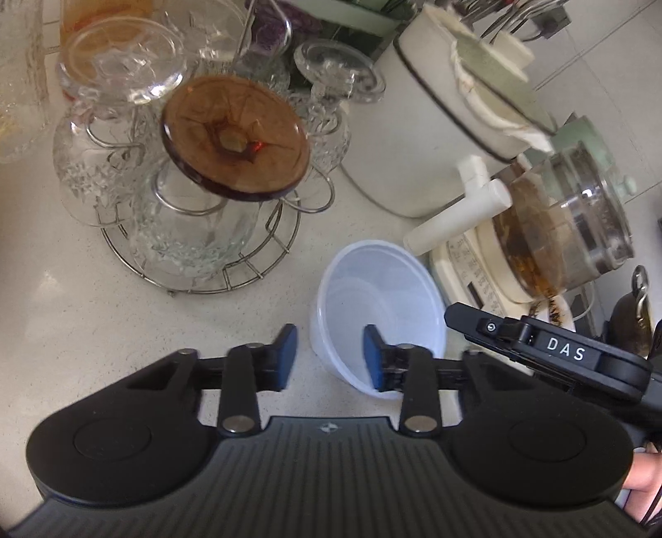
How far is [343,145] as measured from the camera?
20.9 centimetres

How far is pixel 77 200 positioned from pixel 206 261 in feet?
0.462

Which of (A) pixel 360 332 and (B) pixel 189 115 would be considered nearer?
(B) pixel 189 115

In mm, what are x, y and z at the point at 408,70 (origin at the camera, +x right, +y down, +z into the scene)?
(63, -154, 213)

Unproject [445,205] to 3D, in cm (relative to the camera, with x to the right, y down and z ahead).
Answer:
(12.1, -5.8, 30.8)

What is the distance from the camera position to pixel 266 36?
152 mm

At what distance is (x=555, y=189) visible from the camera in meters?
0.249

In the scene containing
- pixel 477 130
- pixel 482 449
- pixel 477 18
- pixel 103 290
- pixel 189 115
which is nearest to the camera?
pixel 482 449

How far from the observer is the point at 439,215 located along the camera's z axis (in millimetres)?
256

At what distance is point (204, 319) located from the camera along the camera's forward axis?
0.196 m

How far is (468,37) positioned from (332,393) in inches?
13.03

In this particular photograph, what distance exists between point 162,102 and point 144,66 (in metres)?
0.028

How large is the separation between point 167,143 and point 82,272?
5.86 inches

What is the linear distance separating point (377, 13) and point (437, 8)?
63 mm

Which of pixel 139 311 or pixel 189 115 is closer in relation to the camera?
pixel 189 115

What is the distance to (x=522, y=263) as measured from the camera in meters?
0.295

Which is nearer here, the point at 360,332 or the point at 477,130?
the point at 477,130

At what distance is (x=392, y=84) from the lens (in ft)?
0.754

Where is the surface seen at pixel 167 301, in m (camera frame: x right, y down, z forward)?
(-0.110, 0.028, 0.188)

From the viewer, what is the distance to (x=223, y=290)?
0.208 m

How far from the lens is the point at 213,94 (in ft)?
0.316

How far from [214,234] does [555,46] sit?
33.59 inches

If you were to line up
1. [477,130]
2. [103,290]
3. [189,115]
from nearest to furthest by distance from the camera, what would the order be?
[189,115] < [103,290] < [477,130]
